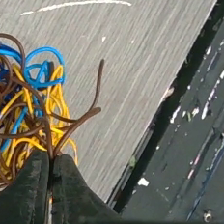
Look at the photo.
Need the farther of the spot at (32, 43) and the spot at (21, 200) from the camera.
the spot at (32, 43)

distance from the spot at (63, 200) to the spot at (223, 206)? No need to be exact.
about 12in

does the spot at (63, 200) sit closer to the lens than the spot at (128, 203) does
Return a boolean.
true

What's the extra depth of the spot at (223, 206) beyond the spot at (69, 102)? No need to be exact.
about 3in

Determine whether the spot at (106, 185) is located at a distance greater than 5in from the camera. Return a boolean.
true

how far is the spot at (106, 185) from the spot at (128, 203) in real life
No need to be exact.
about 1in

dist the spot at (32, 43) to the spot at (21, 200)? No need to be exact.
about 7in

